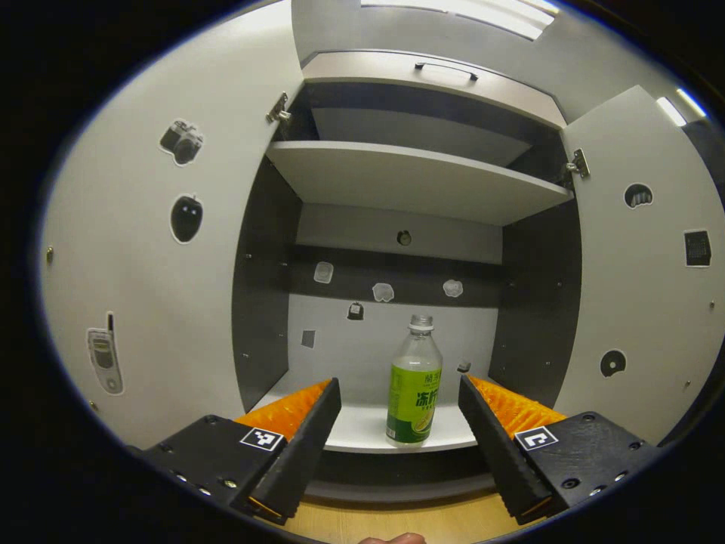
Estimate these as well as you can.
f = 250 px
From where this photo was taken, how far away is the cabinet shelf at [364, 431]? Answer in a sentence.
Along the camera's viewing axis, the cabinet shelf at [364, 431] is 27.3cm out.
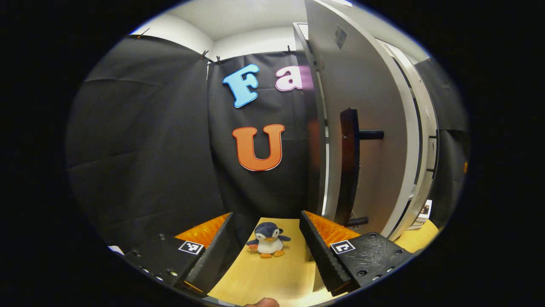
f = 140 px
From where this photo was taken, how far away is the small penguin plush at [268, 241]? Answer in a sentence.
Along the camera's viewing axis, the small penguin plush at [268, 241] is 43.9cm out.
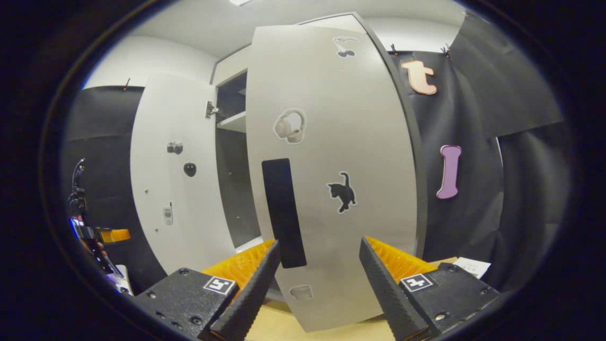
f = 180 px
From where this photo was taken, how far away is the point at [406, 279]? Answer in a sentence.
Along the camera's viewing axis, the point at [406, 279] is 6.3cm out.
